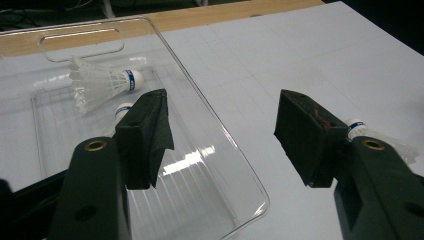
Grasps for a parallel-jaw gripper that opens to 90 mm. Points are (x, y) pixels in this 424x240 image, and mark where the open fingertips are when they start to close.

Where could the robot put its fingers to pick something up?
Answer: [[64, 73], [125, 94]]

